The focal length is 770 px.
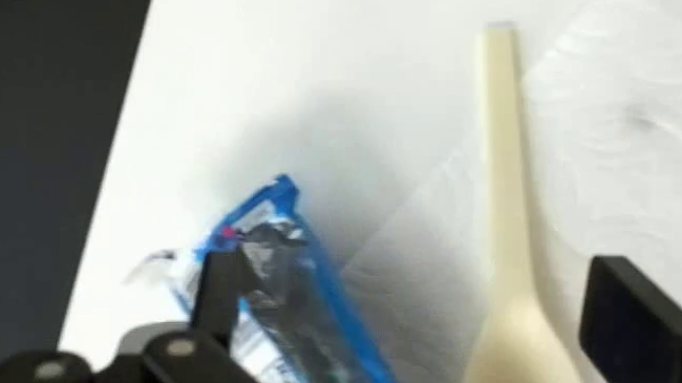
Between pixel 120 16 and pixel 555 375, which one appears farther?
pixel 120 16

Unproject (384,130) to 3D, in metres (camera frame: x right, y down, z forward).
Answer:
(0.015, -0.021, 0.272)

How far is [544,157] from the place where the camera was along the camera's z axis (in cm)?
25.9

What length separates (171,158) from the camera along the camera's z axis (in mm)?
286

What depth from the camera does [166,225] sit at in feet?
0.92

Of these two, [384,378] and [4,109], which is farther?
[4,109]

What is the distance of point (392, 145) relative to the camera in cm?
27.0

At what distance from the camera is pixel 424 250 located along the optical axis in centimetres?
26.0

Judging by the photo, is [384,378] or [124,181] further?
[124,181]

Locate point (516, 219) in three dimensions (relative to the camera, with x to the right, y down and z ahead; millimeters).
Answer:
(55, 9, 252)

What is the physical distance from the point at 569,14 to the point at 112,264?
0.603ft

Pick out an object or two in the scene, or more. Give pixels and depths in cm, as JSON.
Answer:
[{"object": "pale spoon", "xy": [517, 363], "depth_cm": 24.3}]

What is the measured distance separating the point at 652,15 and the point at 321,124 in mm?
113

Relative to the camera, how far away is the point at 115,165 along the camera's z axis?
29.0 centimetres

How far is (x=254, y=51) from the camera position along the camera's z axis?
0.29m

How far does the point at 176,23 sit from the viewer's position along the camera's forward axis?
0.30 meters

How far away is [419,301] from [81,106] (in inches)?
13.79

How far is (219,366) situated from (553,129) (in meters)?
0.18
